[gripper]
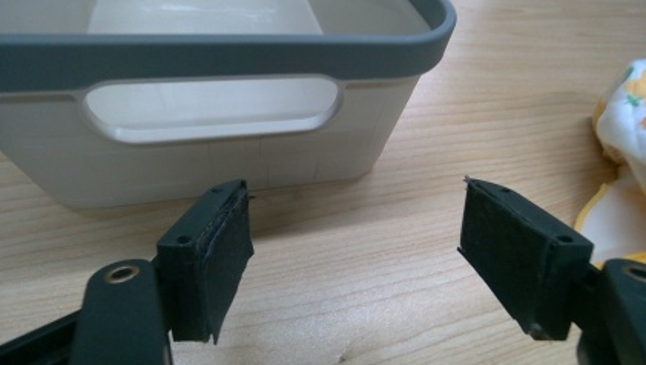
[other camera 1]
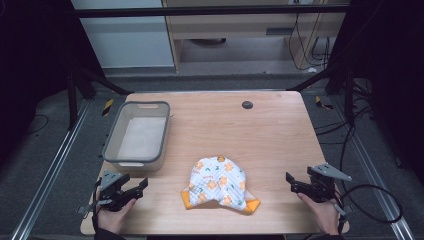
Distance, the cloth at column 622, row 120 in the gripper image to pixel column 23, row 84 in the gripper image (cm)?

27.8 centimeters

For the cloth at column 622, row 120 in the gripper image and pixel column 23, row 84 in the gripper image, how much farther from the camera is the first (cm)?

9.5 centimeters

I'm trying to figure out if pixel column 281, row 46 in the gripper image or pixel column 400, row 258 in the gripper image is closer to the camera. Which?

Pixel column 281, row 46 in the gripper image

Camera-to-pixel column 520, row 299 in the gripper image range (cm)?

7.7 centimeters

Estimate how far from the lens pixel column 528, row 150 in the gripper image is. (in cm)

23.8 centimeters

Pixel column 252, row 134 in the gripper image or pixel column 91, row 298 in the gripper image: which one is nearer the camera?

Pixel column 91, row 298 in the gripper image

